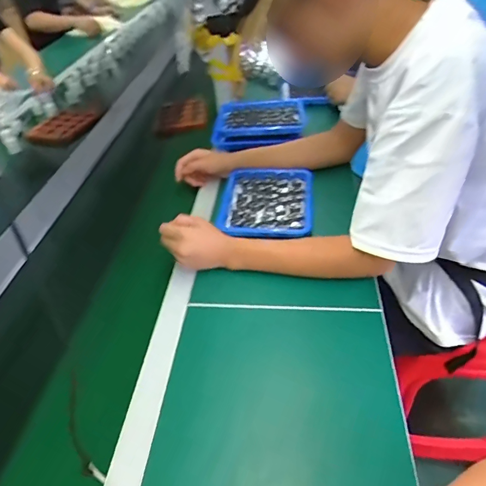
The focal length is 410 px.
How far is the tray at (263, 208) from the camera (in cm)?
80.6
